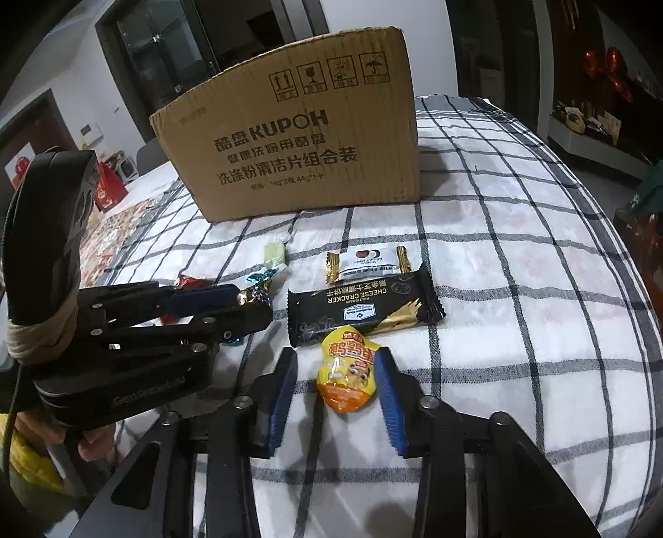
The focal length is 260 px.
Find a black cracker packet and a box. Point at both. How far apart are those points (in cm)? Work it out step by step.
Black cracker packet: pixel (394, 301), depth ≈ 14.6 cm
Box: pixel (311, 122), depth ≈ 16.0 cm
Gap in the image plane ≈ 13.9 cm
Depth gap = 16.0 - 14.6 = 1.4 cm
Straight-line distance = √(gap in the image plane² + depth gap²) = √(13.9² + 1.4²) = 14.0 cm
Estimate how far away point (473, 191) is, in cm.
20.5
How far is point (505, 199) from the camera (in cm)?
19.0
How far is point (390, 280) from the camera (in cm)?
15.6
